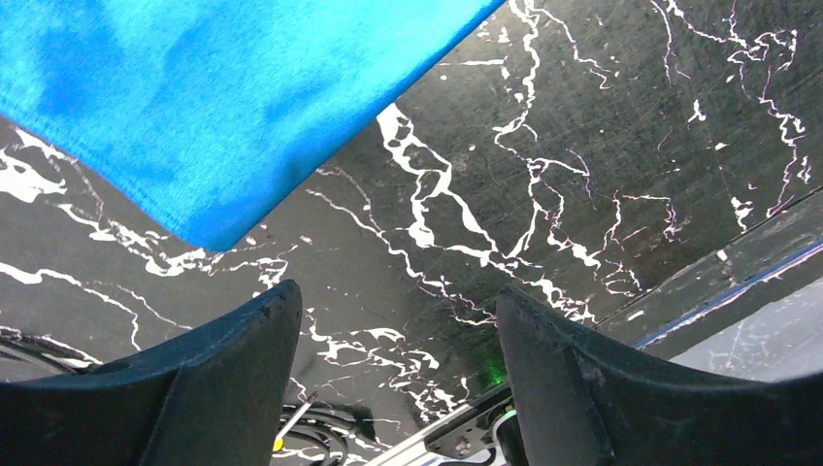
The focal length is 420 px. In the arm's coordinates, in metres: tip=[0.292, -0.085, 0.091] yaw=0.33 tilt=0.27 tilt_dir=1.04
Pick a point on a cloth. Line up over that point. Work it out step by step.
Cloth: at (204, 96)
Spot straight below the gripper: (367, 174)
Error right in the image: about -0.063 m
Error up in the image: about 0.046 m
Image right, in the arm's axes = (cos(yaw), sin(yaw)) = (cos(0.33), sin(0.33)) = (0.946, 0.324)
Image up, in the arm's axes = (-sin(yaw), cos(yaw)) = (-0.324, 0.946)
Move = error right * image right + error up * image up = -0.063 * (0.946, 0.324) + 0.046 * (-0.324, 0.946) = (-0.075, 0.023) m
New position = tip + move = (0.292, -0.085) + (-0.075, 0.023) = (0.217, -0.062) m
Length of the move = sqrt((-0.075)^2 + 0.023^2) = 0.078 m
Lined up already (within 0.02 m)? 0.078 >= 0.02, so no
